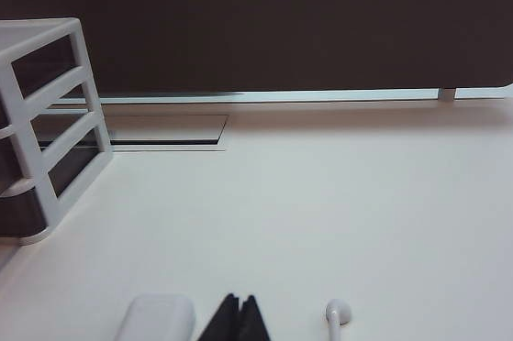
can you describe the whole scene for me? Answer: it's a close view across a white surface, with a white-framed drawer unit with dark drawers on the left and a big dark panel across the top. near the bottom edge there's a white rounded case, the dark tips of a gripper and a white earbud, all partly cut off. most of the surface in the middle is empty.
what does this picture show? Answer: a white tabletop with a small set of drawers, a white rounded case and a white earbud on it, seen from just behind a dark gripper.
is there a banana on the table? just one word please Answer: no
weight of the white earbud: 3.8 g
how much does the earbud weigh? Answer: 3.8 g
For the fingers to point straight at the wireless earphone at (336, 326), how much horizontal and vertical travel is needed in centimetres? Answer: right: 4.2 cm and down: 15.5 cm
